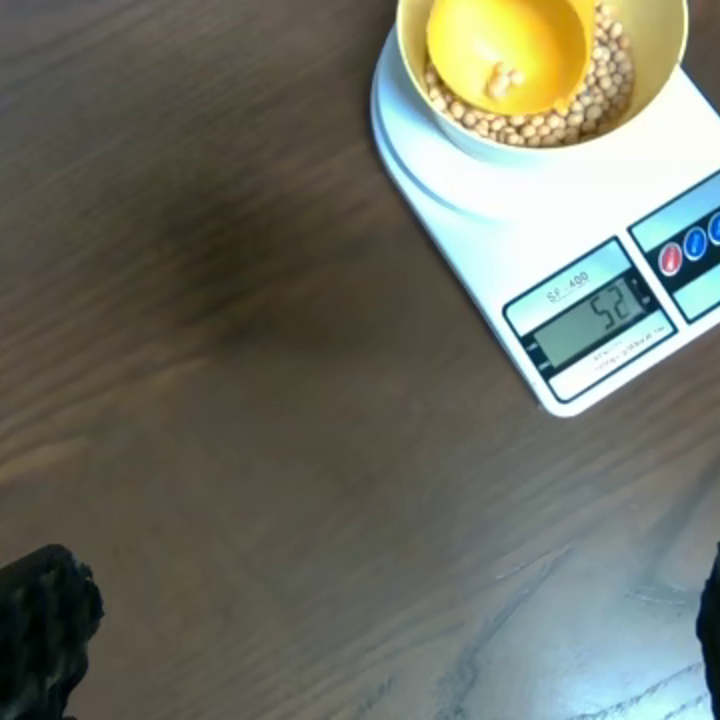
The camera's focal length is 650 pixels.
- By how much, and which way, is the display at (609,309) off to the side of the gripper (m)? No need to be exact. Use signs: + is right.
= +0.10
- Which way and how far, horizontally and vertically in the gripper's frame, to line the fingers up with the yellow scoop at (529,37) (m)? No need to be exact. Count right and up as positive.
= (+0.05, +0.07)
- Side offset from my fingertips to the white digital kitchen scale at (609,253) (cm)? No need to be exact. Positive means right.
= +10
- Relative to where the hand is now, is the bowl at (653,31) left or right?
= right
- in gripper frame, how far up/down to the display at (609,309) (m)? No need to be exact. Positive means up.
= -0.04
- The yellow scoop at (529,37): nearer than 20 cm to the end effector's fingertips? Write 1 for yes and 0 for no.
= 0
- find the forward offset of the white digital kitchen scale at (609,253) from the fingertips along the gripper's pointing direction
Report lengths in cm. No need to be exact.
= 23
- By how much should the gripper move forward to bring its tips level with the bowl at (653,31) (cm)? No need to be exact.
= 25
